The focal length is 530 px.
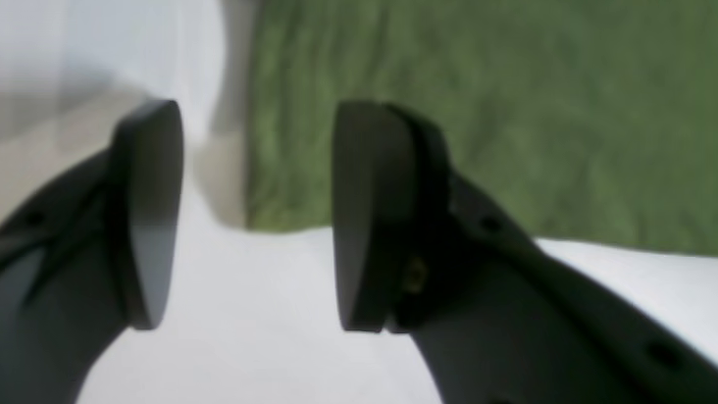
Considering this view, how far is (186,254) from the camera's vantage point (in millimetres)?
134

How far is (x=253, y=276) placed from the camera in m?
0.141

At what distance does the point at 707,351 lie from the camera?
0.212 metres

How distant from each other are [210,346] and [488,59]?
0.123 m

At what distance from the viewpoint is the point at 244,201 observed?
0.141 m

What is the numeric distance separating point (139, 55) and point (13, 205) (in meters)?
0.050

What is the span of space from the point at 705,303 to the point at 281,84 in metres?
0.172

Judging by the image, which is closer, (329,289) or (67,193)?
(67,193)

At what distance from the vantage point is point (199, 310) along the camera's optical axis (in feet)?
0.441

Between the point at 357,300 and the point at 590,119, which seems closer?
the point at 357,300

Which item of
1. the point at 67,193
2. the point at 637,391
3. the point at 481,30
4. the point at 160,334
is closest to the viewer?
the point at 637,391

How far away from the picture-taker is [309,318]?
5.78 inches

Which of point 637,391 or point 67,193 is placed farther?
point 67,193

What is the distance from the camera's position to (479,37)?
177mm

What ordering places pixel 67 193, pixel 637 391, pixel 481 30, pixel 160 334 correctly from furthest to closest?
pixel 481 30 → pixel 160 334 → pixel 67 193 → pixel 637 391

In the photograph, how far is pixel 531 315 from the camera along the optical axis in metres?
0.074

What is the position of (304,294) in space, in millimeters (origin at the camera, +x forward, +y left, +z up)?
(147, 15, -25)

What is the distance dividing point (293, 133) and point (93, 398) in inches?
3.33

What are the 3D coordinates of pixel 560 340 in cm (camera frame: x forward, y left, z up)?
(6.9, -2.3, -1.6)

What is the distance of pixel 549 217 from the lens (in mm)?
185

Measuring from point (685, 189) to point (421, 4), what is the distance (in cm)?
12.1

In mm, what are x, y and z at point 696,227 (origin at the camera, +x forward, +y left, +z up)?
(215, -119, -9)

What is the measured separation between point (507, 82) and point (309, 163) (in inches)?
2.93
